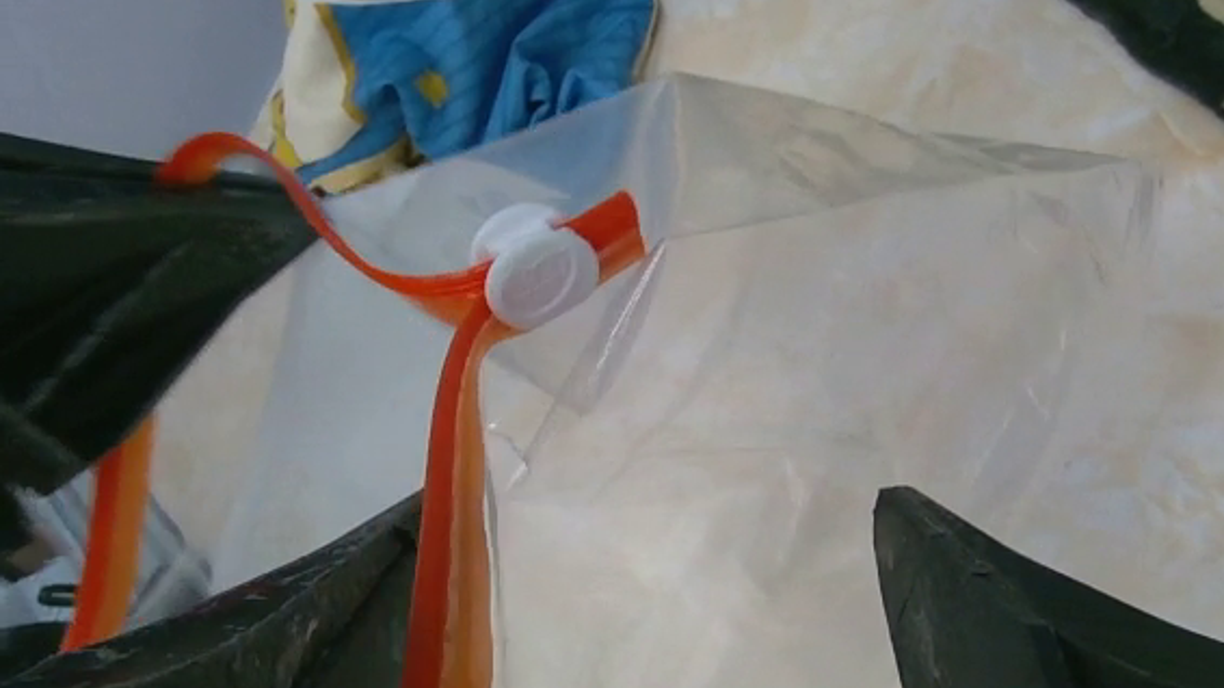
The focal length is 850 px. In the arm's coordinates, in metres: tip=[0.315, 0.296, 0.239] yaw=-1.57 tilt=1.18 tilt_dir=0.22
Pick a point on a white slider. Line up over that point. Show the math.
White slider: pixel (546, 267)
Going straight down, the gripper lands at: (925, 556)
Gap right in the image ≈ -0.016 m
Gap up in the image ≈ 0.039 m
Image right, in the arm's axes = (cos(yaw), sin(yaw)) = (cos(-1.57), sin(-1.57)) = (0.001, -1.000)
Image up, in the arm's axes = (-sin(yaw), cos(yaw)) = (1.000, 0.001)
Move = gap right · image right + gap up · image up = -0.016 · (0.001, -1.000) + 0.039 · (1.000, 0.001) = (0.039, 0.016) m
New position = tip + move = (0.315, 0.296) + (0.039, 0.016) = (0.354, 0.312) m
Length of the move = √(0.039² + 0.016²) = 0.042 m
Lined up before the move (within 0.02 m)? 0.042 ≥ 0.02, so no
